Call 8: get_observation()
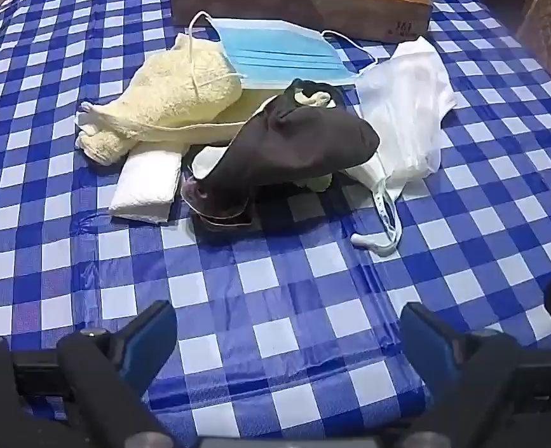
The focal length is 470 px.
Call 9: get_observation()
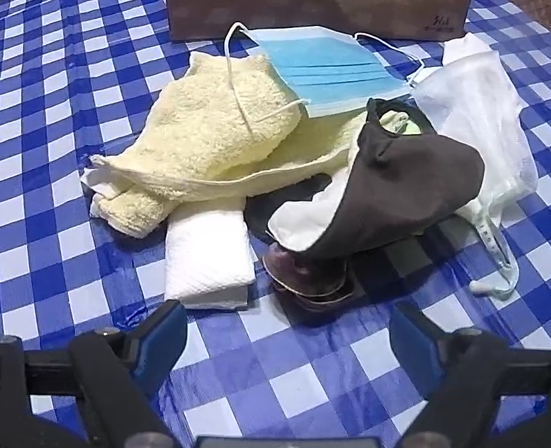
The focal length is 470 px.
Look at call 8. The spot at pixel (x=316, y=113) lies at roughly 37.0 cm from the camera.
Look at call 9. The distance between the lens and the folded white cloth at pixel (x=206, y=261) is 30.5 cm.
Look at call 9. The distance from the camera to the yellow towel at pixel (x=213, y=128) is 33.2 cm.
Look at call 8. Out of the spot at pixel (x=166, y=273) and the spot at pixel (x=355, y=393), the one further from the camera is the spot at pixel (x=166, y=273).
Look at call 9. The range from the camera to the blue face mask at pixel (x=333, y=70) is 39.0 cm.
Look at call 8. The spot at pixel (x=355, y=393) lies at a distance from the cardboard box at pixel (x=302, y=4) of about 45.5 cm.
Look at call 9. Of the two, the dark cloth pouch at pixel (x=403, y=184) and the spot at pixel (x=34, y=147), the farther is the spot at pixel (x=34, y=147).
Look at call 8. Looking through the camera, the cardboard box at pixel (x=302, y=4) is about 54.6 cm away.
